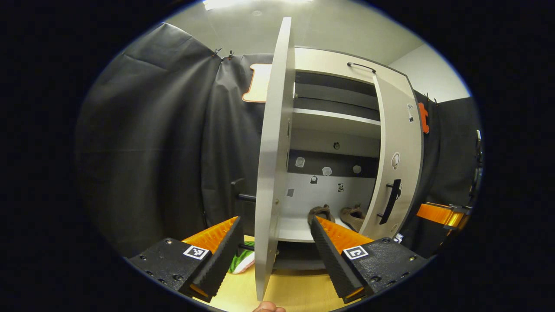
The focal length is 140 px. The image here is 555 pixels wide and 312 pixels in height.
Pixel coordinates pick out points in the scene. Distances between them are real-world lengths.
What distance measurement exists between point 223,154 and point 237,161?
90 mm

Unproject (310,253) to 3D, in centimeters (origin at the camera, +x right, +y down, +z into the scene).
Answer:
(14.6, 47.6, 45.9)

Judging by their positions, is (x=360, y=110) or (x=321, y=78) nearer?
(x=321, y=78)

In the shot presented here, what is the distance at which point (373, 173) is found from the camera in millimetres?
609

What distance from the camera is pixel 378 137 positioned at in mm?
545

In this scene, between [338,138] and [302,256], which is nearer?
[302,256]

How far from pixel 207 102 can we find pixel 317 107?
0.59 metres

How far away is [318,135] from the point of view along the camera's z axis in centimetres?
63.0

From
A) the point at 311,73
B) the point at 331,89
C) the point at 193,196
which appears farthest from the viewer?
the point at 193,196

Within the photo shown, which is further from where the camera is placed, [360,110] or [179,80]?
[360,110]

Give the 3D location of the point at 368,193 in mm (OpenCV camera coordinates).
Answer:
(501, 220, 616)

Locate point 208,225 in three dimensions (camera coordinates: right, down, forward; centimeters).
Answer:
(-42.3, 47.6, 68.6)

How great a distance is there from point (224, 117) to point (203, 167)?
32.2 cm

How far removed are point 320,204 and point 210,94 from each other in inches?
35.73

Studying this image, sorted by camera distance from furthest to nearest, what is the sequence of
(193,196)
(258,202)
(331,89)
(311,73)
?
(193,196), (331,89), (311,73), (258,202)

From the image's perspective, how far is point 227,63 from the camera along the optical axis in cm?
70.4

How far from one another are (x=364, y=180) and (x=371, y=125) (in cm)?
38.1

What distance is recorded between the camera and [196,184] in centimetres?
61.5

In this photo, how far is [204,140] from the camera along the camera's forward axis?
656 millimetres

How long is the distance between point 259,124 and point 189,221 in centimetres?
69.4

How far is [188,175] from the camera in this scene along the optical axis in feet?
1.86

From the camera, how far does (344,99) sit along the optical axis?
0.55 meters

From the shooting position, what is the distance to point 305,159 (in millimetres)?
644
